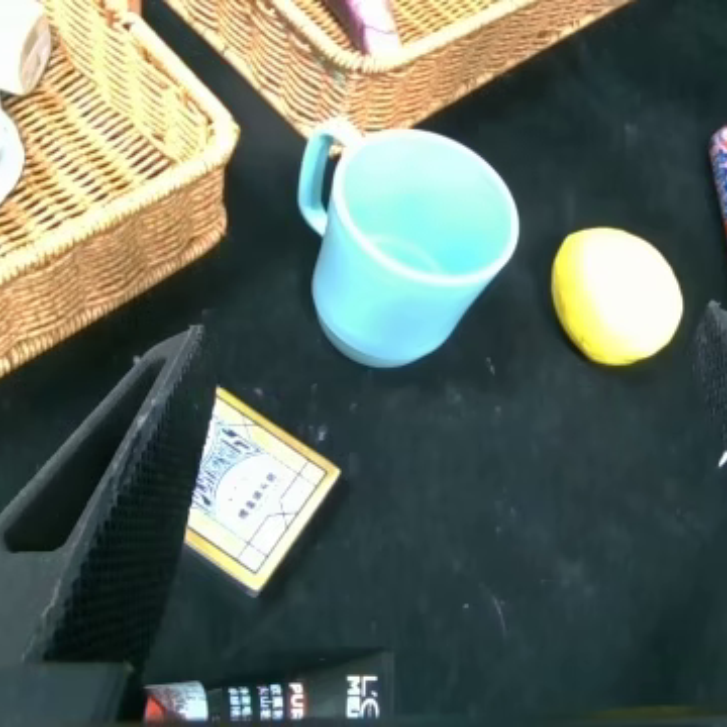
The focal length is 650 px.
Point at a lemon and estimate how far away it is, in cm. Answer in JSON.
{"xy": [618, 295], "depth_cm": 34.2}
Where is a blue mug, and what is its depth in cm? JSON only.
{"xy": [417, 225], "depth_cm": 32.2}
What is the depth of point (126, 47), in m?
0.311
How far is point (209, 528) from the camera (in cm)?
26.0
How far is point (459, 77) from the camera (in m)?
0.423
